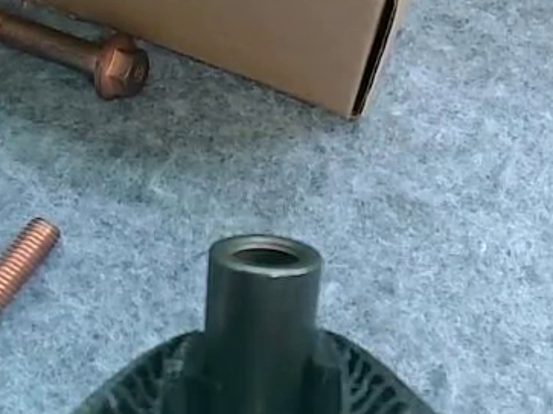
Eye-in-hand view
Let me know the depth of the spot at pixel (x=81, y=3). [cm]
22.3 cm.
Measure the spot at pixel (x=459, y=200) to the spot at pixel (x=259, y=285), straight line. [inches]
4.9 in.
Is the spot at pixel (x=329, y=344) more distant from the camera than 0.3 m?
Nope.
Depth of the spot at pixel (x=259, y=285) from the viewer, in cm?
10.9 cm.
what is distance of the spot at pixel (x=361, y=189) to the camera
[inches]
8.5 in.
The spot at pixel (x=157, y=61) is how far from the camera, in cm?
23.5 cm.
